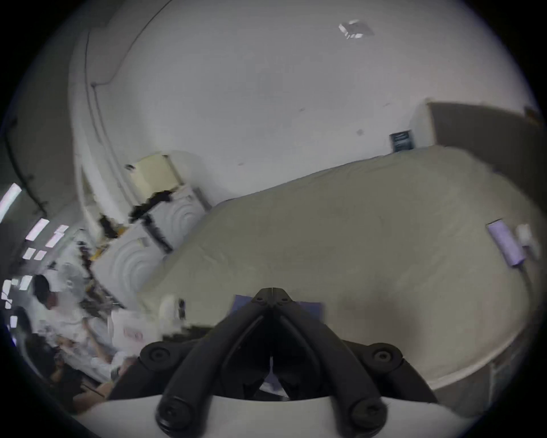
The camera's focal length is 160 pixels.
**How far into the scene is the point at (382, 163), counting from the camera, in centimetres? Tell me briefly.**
Maybe 77.1 centimetres.

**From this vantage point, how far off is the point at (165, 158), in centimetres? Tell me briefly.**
The depth is 142.4 centimetres.

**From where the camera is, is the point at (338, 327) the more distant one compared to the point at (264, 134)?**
no

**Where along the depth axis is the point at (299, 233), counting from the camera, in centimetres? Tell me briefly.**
Around 57.8 centimetres.

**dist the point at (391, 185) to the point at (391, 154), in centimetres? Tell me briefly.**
Around 50.9 centimetres.

